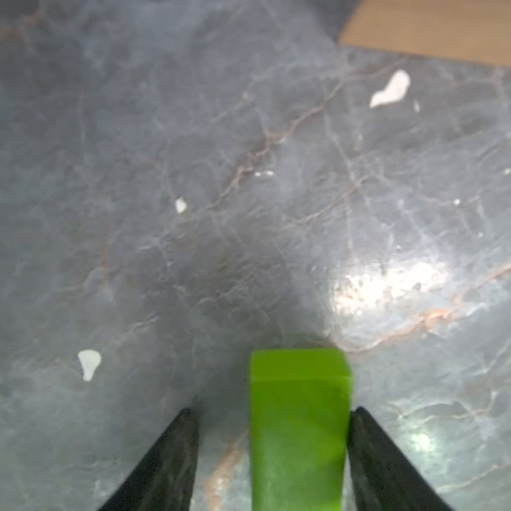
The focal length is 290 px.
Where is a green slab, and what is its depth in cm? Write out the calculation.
Position in the image: (300, 380)
Edge pixels: (251, 429), (347, 429)
Size in the image = 347 − 251 = 96 px
Physical size ≈ 2.8 cm
Depth = focal length × physical size / size in the image = 290 × 2.8 / 96 = 8.5 cm
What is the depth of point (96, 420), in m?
0.095
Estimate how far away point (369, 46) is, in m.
0.072
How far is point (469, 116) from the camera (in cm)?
8.0
